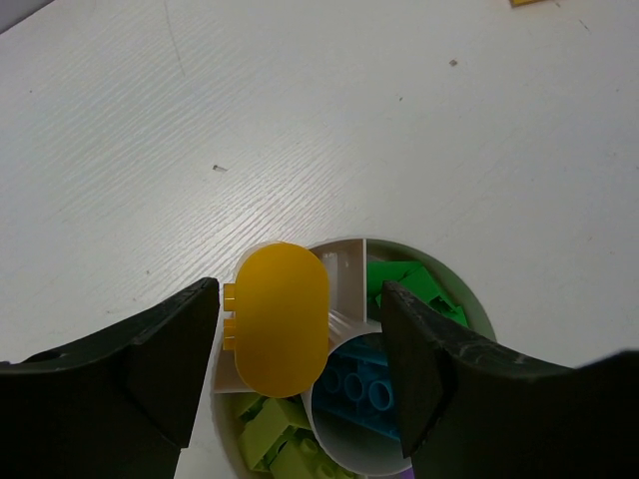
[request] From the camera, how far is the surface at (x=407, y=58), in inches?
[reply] 12.2 in
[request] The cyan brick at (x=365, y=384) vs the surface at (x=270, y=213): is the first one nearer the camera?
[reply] Yep
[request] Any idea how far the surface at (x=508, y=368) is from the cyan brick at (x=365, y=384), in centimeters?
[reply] 12.7 cm
